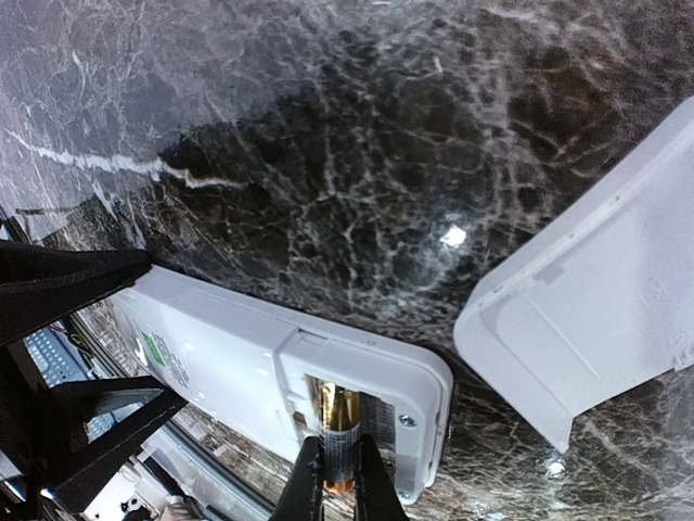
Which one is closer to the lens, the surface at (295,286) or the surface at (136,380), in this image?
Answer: The surface at (295,286)
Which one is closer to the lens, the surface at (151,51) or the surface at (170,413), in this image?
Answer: The surface at (151,51)
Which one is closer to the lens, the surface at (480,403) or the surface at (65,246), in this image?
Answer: The surface at (480,403)
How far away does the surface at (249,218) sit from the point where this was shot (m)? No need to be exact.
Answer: Approx. 0.08 metres
